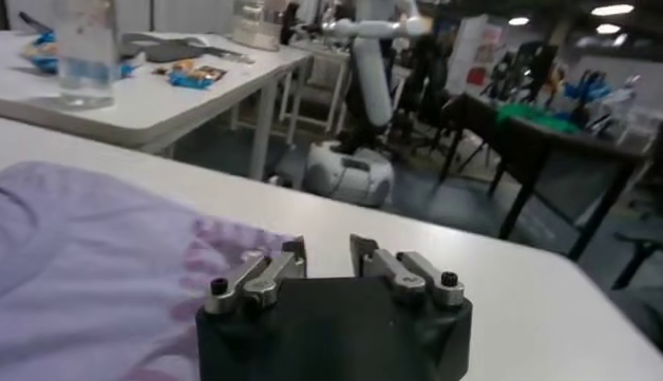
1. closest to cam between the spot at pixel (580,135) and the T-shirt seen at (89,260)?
The T-shirt seen at (89,260).
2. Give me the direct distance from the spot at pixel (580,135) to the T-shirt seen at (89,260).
Approximately 227.3 centimeters.
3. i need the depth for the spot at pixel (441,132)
Approximately 370.0 centimeters.
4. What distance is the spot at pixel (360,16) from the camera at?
Approximately 190.8 centimeters.
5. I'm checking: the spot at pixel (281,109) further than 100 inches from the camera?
Yes.
